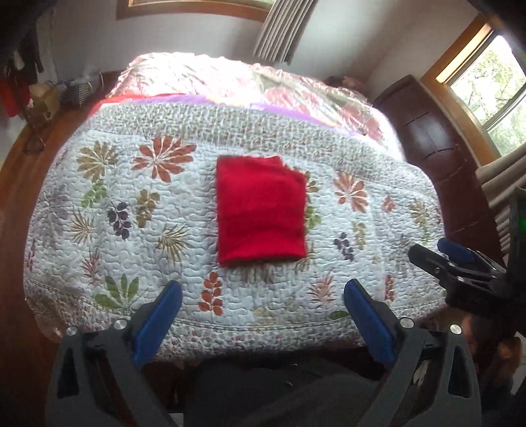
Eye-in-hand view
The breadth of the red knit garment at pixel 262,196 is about 221mm.
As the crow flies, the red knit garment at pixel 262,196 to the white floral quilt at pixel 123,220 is 350mm.
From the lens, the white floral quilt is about 397mm away.
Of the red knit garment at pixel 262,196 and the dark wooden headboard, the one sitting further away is the dark wooden headboard.
